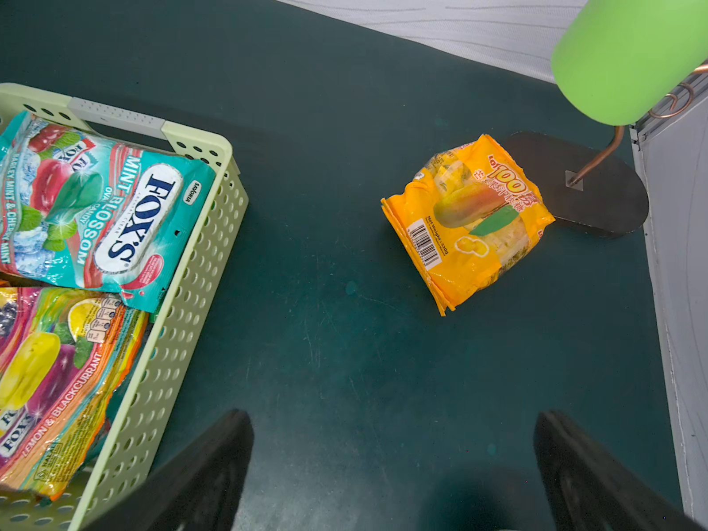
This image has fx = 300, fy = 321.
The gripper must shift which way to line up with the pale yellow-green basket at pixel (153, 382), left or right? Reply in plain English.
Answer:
Easy: left.
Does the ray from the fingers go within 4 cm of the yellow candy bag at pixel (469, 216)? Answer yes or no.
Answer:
no
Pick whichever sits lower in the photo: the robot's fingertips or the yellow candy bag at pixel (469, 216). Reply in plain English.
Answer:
The robot's fingertips are lower in the photo.
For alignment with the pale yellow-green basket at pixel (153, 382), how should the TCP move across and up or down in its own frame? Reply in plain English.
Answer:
The gripper should go 18.4 cm to the left and 9.5 cm down.
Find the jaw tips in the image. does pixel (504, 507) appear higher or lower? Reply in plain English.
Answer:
In the image, pixel (504, 507) appears lower than the jaw tips.
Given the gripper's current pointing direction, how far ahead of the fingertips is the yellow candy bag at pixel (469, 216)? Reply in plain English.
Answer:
25.6 cm along the approach axis.
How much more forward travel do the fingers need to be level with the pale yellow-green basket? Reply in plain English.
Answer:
10.3 cm from the fingertips.
